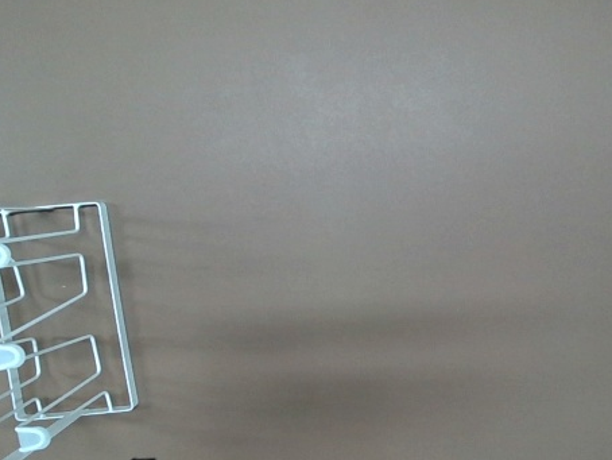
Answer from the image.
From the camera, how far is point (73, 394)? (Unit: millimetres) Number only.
588
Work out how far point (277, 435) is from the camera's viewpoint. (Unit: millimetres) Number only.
571
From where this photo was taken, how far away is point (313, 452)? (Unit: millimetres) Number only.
569
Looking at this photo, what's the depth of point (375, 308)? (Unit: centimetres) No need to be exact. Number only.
55
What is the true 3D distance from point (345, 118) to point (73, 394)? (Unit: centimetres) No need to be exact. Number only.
42
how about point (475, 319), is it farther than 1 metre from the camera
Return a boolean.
False
